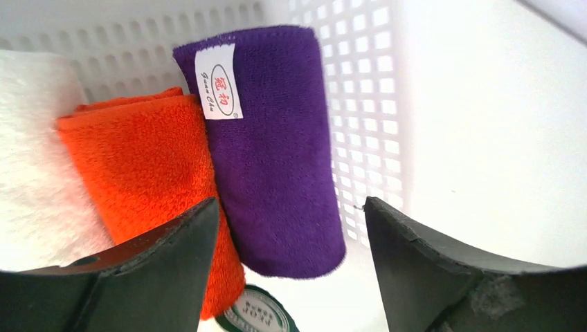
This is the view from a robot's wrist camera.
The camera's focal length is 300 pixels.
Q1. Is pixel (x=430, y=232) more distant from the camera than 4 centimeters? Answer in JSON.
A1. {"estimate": true}

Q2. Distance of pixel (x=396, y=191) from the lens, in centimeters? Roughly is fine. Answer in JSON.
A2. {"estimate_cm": 27}

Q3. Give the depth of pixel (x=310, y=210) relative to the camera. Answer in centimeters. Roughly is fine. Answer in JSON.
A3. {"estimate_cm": 17}

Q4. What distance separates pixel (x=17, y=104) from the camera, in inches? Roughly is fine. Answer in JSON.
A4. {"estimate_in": 5}

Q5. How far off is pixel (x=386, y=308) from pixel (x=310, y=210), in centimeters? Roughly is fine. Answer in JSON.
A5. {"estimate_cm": 7}

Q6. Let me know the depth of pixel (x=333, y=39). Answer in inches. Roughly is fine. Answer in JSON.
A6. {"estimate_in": 8}

